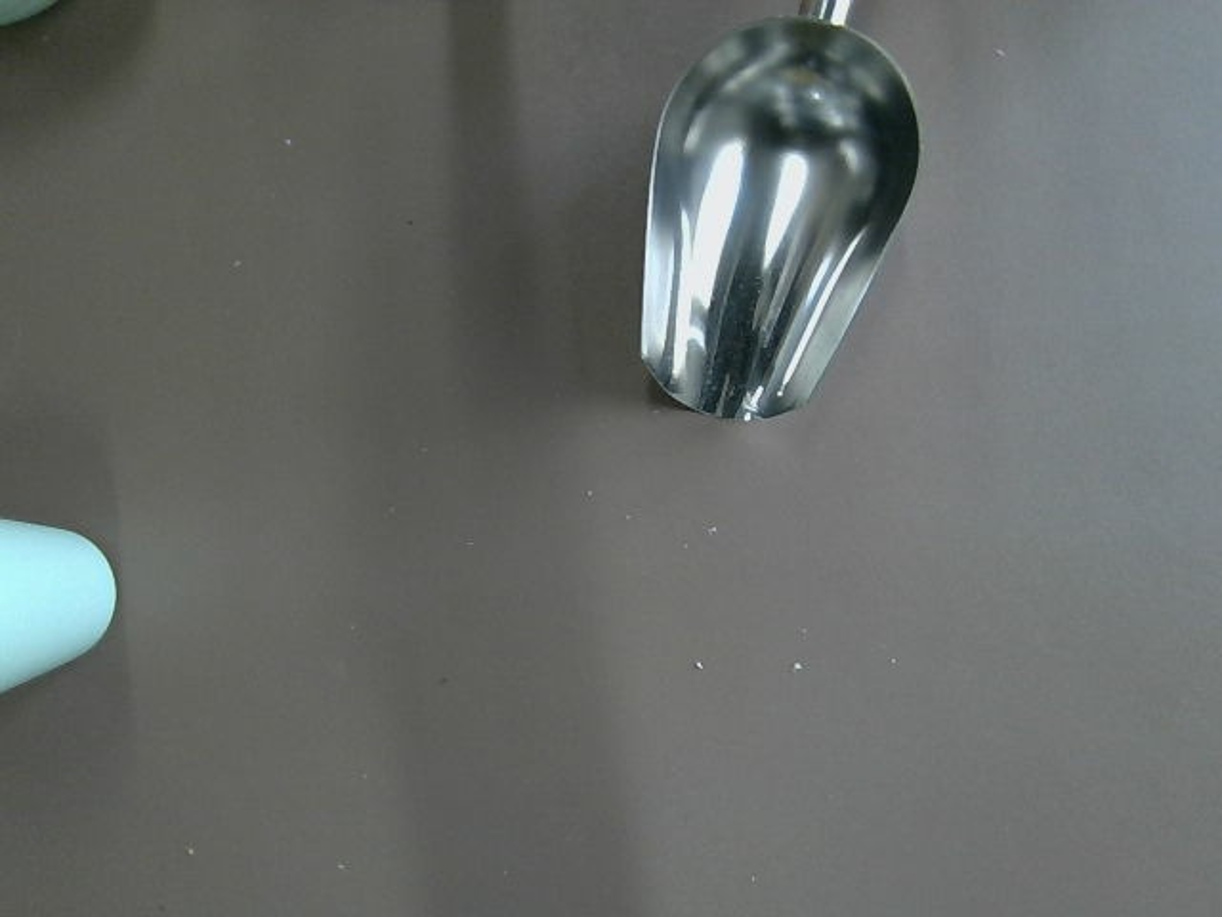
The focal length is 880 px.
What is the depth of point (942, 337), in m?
0.356
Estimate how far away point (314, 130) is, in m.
0.379
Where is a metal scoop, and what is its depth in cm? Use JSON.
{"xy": [787, 151], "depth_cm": 33.9}
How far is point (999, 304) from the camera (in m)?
0.355
